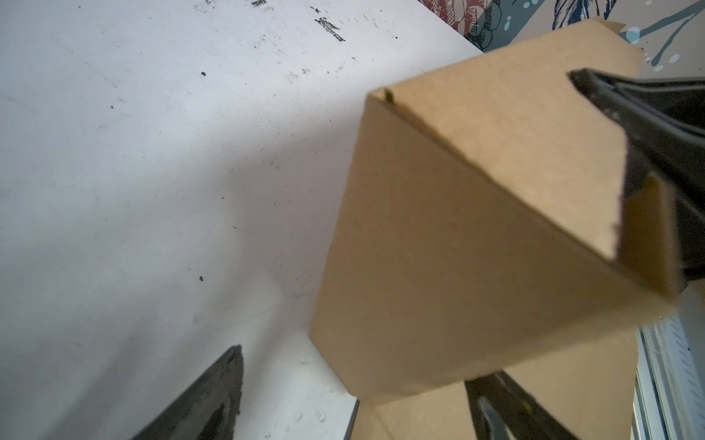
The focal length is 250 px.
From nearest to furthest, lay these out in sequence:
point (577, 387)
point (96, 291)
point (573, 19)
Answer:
point (96, 291), point (577, 387), point (573, 19)

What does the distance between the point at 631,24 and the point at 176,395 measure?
814 millimetres

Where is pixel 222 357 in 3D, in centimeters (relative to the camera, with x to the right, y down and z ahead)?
(-4.4, 4.5, 8.4)

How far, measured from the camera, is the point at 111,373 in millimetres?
129

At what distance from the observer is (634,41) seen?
472mm

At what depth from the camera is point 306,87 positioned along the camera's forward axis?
0.905 ft

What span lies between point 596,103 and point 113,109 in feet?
0.939

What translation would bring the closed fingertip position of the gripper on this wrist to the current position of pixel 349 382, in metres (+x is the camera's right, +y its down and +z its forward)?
(0.000, 0.047, 0.060)

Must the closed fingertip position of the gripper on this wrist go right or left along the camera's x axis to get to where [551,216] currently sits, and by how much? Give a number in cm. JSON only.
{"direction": "right", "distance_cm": 3.5}

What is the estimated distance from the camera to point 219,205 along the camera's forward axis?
0.186 meters

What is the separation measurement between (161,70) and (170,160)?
9.1 cm

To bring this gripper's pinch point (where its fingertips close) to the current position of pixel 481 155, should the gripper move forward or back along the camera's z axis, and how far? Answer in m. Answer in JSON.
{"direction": "back", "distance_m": 0.047}

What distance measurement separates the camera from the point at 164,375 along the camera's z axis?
0.136 metres

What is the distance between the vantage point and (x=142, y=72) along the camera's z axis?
210 millimetres

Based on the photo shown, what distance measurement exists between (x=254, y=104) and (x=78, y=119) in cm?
12.4

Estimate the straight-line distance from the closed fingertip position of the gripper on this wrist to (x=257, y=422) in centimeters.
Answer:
9.4

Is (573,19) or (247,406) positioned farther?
(573,19)

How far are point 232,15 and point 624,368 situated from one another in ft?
1.830

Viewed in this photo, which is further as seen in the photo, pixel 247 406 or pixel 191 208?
pixel 191 208

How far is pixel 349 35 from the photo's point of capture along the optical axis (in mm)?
355

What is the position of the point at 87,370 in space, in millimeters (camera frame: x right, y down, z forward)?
(-135, 75, 127)

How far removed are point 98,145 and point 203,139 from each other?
0.213 ft

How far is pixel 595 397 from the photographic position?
23.1cm

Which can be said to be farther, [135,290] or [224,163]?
[224,163]

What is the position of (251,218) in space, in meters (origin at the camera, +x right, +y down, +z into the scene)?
(-0.076, 0.003, 0.191)

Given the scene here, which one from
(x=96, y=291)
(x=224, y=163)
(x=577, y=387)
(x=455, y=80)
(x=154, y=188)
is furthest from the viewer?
(x=577, y=387)

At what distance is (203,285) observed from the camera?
0.161 metres
